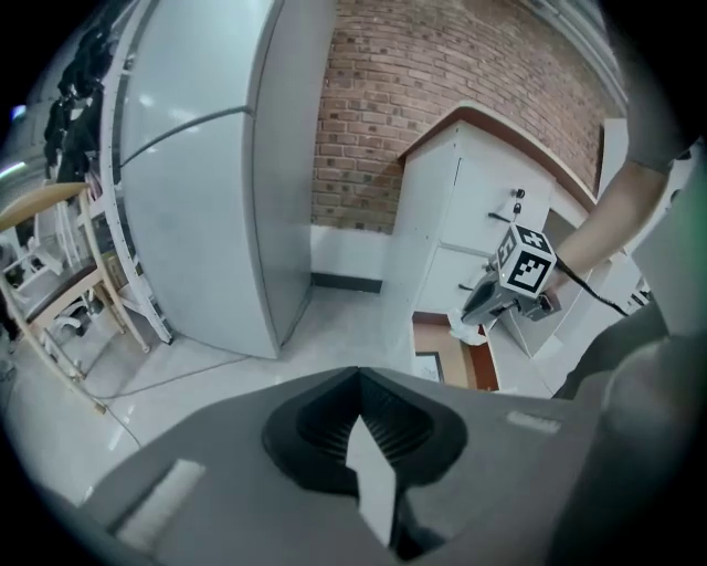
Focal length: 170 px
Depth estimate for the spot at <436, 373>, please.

Roughly 45.6 centimetres

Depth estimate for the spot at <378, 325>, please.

Roughly 75.7 centimetres

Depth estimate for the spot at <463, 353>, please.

Roughly 50.9 centimetres

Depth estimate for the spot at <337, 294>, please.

Roughly 93.8 centimetres

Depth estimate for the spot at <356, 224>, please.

Roughly 85.7 centimetres

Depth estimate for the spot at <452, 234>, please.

Roughly 32.4 centimetres

